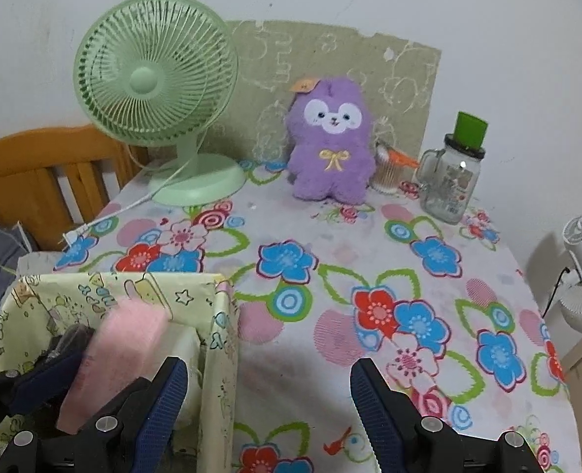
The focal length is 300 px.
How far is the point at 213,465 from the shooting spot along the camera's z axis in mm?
111

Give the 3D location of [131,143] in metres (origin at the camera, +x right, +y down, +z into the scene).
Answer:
(-0.221, -0.142, 0.376)

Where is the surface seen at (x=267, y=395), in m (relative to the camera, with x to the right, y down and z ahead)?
(-0.019, 0.135, 0.234)

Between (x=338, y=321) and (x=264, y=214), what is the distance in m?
0.211

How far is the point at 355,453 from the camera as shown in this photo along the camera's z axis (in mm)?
195

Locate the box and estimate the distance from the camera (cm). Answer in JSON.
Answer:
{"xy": [221, 342], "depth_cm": 16.8}

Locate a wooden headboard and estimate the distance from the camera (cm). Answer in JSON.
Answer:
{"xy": [34, 170], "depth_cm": 57.8}

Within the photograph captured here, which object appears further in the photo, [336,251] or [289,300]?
[336,251]

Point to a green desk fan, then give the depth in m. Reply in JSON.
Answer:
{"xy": [156, 91], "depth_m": 0.310}

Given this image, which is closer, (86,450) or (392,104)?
(86,450)

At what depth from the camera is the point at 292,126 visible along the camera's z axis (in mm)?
485

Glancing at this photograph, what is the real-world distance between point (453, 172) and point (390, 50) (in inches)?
9.54

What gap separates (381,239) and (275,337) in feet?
0.725

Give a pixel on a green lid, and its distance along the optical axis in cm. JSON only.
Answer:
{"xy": [470, 130], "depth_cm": 39.6}

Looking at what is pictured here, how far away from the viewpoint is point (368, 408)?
9.1 centimetres

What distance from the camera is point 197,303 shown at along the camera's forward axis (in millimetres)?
217

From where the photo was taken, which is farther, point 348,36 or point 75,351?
point 348,36

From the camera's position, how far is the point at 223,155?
60.9 cm

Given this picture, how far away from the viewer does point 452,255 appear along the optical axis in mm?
412

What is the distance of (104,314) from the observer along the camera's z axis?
0.216m

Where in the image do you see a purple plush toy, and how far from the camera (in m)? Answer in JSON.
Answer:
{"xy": [331, 141], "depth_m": 0.453}

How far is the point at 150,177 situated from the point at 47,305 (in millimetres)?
376
